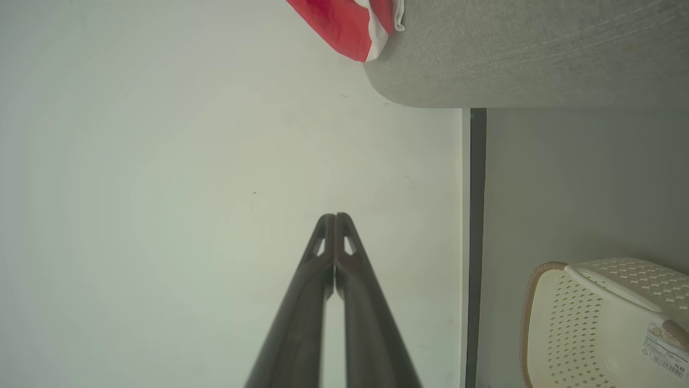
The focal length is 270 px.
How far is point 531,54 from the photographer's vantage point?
14.4cm

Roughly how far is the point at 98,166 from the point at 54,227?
0.188m

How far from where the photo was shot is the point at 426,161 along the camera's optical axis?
2.127ft

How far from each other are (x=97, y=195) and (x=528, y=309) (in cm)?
87.6

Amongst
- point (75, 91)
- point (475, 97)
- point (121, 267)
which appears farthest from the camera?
point (121, 267)

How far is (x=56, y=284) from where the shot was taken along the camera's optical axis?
0.599 metres

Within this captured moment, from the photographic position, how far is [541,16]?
0.126m

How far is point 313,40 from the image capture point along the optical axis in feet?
1.731

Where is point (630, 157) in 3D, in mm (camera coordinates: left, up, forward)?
(-399, 80, 350)

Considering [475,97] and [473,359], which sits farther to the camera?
[473,359]

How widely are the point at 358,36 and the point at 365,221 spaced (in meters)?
0.446

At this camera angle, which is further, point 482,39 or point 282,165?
point 282,165

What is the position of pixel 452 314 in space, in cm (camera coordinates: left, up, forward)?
(-33.3, -31.5, 81.4)

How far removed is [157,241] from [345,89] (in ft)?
1.819

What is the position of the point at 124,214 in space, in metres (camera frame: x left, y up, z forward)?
(0.499, -0.001, 0.575)

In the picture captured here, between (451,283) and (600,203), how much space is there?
0.446 metres

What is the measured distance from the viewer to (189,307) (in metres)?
0.671

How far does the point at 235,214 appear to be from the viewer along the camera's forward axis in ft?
2.014

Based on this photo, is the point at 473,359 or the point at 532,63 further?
the point at 473,359

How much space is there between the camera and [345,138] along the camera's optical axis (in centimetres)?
60.0

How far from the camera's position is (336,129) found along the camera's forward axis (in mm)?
590

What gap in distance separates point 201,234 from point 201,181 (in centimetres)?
12.6

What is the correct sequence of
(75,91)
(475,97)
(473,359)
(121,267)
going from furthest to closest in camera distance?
(473,359) → (121,267) → (75,91) → (475,97)
